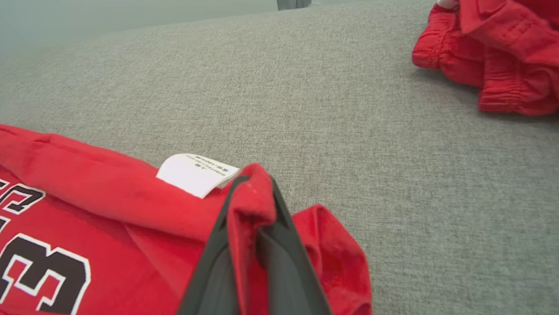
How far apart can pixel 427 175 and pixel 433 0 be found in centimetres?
22.4

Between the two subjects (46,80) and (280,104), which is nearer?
(280,104)

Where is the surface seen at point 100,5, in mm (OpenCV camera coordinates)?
(-377, -323, 581)

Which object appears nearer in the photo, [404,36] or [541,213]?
[541,213]

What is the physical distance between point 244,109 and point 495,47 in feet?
0.486

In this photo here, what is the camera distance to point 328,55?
25.0 centimetres

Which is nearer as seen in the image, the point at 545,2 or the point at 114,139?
the point at 545,2

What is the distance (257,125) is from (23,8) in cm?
77.5

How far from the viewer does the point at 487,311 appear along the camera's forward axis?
0.415 feet

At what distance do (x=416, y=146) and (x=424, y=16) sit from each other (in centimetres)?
16.3

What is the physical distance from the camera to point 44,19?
2.038 ft

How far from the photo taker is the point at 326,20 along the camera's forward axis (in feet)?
0.974

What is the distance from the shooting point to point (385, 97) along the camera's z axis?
0.682 feet

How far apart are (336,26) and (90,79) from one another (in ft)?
0.811

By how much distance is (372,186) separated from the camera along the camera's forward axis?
0.165 m

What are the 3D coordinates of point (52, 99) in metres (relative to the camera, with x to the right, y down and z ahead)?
(-0.224, -0.058, 0.267)

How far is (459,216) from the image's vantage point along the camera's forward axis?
0.151 metres

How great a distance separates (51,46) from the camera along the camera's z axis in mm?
362

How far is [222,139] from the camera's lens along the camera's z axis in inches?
7.81

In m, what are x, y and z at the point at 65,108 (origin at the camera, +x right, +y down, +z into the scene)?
(-0.196, -0.045, 0.251)

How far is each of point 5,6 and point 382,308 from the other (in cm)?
93.6

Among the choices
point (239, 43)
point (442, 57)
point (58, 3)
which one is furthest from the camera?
point (58, 3)

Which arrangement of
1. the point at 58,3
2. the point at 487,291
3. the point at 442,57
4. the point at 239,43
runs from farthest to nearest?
the point at 58,3 > the point at 239,43 > the point at 442,57 > the point at 487,291
